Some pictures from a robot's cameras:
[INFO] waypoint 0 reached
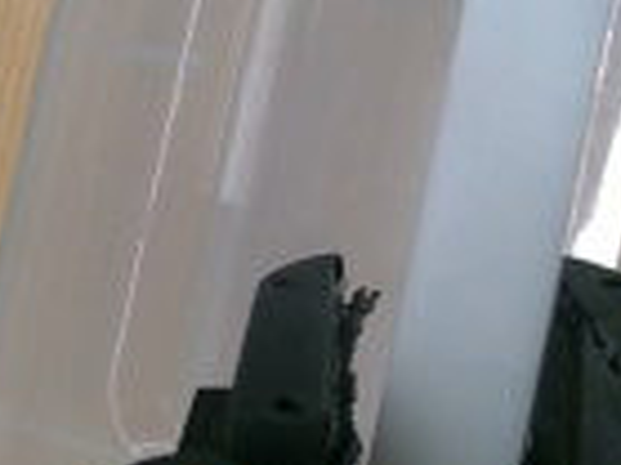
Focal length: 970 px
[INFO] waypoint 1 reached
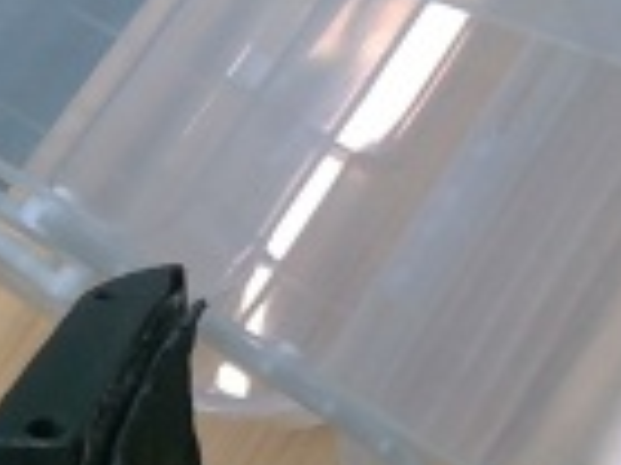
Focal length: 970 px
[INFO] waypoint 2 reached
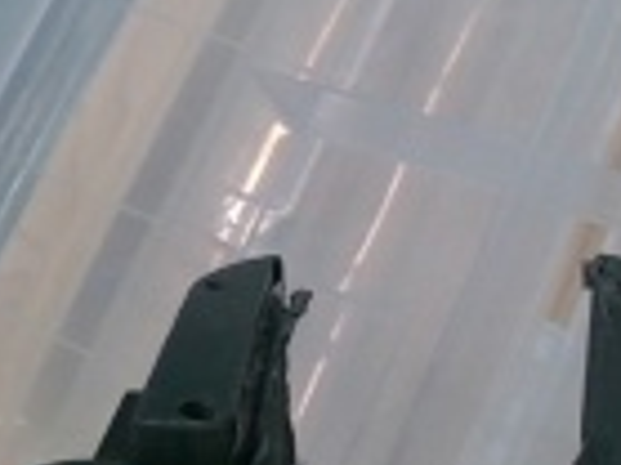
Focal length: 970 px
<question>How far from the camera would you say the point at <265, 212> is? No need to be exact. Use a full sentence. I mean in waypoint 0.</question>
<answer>The point at <265, 212> appears at a camera distance of 337 millimeters.</answer>
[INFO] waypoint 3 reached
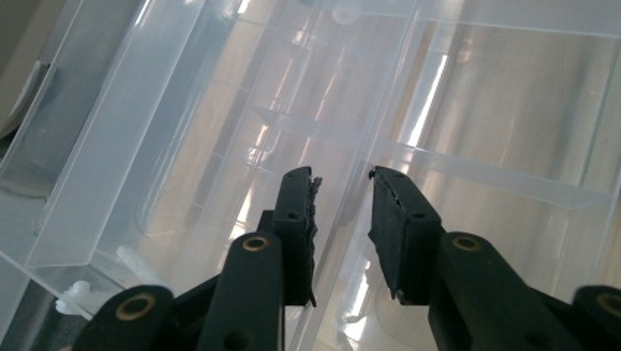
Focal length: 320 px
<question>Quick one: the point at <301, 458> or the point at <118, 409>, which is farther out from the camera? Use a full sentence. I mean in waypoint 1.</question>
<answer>Seen from the camera, of the point at <118, 409> and the point at <301, 458> the further one is the point at <301, 458>.</answer>
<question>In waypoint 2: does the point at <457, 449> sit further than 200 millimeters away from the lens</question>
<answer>Yes.</answer>
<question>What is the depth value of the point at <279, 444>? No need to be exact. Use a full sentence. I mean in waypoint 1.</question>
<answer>The distance from the camera to the point at <279, 444> comes out to 342 millimeters.</answer>
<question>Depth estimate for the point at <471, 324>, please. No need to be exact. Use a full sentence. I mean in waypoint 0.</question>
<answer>Looking through the camera, the point at <471, 324> is about 90 millimeters away.</answer>
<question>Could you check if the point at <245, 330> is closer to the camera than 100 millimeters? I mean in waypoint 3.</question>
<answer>Yes.</answer>
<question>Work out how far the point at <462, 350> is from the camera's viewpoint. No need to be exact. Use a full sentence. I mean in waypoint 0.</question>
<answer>The point at <462, 350> lies at roughly 90 millimeters from the camera.</answer>
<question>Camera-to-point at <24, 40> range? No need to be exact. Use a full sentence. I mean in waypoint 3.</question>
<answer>The range from the camera to the point at <24, 40> is 958 millimeters.</answer>
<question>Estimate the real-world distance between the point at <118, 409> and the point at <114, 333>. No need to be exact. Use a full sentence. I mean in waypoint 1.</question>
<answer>The distance of the point at <118, 409> from the point at <114, 333> is about 10 millimeters.</answer>
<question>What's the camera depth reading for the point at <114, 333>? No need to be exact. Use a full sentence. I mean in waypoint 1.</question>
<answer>The point at <114, 333> is at a depth of 87 millimeters.</answer>
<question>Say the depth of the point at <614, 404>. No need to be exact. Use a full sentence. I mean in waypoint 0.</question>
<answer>Relative to the camera, the point at <614, 404> sits at a depth of 84 millimeters.</answer>
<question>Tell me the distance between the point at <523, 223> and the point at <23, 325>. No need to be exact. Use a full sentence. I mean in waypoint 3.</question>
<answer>As the crow flies, the point at <523, 223> to the point at <23, 325> is 1524 millimeters.</answer>
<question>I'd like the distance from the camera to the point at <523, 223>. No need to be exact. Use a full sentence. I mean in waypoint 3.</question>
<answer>The point at <523, 223> appears at a camera distance of 223 millimeters.</answer>
